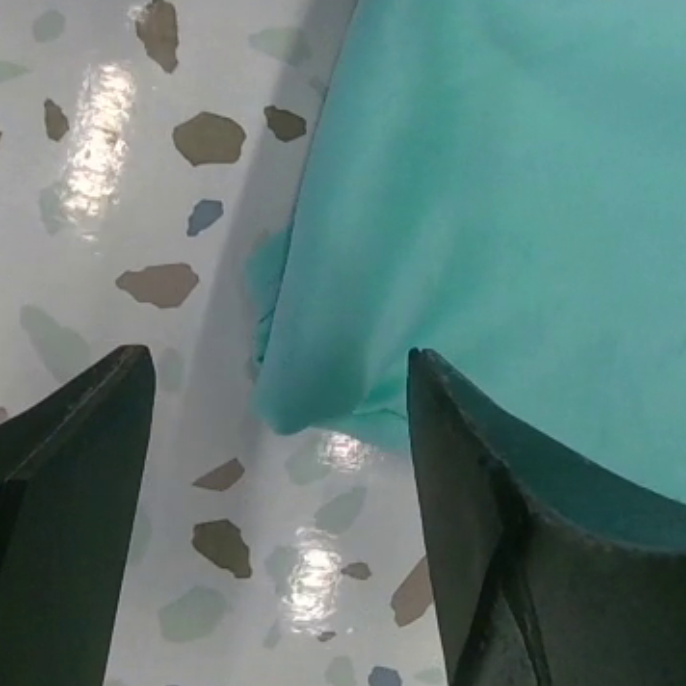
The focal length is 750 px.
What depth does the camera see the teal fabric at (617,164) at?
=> Around 0.211 m.
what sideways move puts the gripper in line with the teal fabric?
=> About 0.093 m to the right.
